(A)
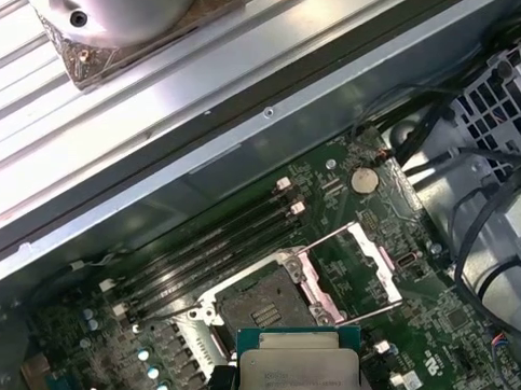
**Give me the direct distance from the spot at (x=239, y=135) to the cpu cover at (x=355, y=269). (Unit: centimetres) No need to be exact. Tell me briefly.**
Around 18 cm.

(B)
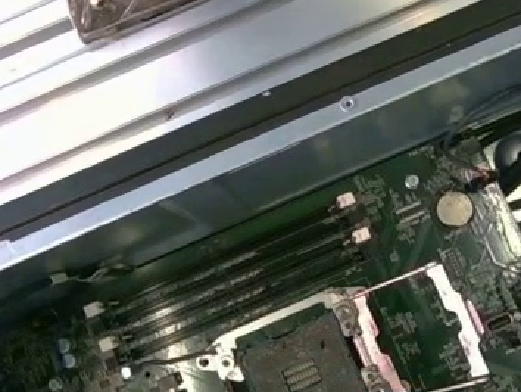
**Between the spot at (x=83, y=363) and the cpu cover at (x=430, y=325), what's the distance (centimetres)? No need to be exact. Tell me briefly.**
Straight line: 19 cm.

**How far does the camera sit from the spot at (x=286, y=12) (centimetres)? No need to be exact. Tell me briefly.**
36 cm from the camera.

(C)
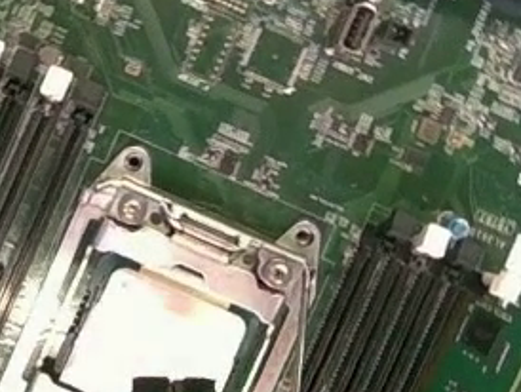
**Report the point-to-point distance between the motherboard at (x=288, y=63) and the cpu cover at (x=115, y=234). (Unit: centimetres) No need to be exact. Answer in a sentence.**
The distance is about 7 cm.

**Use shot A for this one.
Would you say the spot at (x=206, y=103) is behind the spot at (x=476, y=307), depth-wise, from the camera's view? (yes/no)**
Yes

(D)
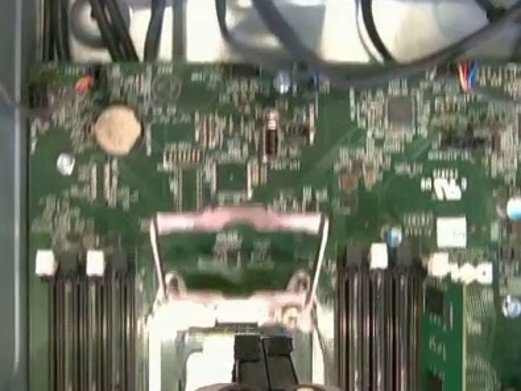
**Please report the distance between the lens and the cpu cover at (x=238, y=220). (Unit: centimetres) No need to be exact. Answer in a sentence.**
It's about 23 cm away.

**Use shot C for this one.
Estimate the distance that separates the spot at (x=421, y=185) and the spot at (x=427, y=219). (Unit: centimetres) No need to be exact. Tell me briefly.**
roughly 1 cm

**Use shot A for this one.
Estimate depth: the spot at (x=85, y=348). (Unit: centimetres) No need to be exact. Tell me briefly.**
Around 32 cm.

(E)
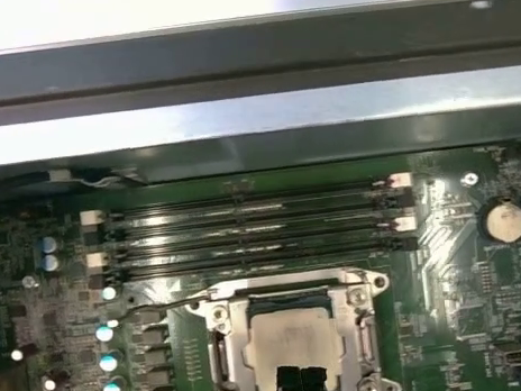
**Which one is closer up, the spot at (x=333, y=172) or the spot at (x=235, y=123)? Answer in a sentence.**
It's the spot at (x=235, y=123).

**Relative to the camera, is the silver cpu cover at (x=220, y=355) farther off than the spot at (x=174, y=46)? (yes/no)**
Yes

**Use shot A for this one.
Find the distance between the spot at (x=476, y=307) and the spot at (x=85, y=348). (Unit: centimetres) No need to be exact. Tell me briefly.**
Somewhere around 29 cm.

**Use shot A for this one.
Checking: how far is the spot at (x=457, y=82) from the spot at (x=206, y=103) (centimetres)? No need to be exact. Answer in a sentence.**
They're about 19 cm apart.

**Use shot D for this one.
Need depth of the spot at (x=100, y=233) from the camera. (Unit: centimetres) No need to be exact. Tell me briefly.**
Roughly 22 cm.

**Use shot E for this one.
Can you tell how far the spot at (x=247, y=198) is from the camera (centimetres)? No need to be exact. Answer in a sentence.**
That's 22 cm.

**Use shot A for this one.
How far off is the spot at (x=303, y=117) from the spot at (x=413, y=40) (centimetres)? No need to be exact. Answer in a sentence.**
The distance is about 6 cm.

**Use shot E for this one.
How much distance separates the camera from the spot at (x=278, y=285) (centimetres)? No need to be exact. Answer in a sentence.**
It's 22 cm away.

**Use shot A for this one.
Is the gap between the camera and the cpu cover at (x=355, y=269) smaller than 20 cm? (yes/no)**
No

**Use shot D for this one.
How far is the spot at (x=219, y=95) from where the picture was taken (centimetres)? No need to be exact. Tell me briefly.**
Around 22 cm.

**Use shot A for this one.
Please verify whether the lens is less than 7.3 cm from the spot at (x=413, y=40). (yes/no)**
No

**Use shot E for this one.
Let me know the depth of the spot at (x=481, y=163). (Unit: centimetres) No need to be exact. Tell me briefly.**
Close to 22 cm.

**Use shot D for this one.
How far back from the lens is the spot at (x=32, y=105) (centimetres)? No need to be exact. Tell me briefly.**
Roughly 21 cm.

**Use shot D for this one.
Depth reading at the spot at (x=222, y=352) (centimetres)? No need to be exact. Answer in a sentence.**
The spot at (x=222, y=352) sits about 22 cm away.

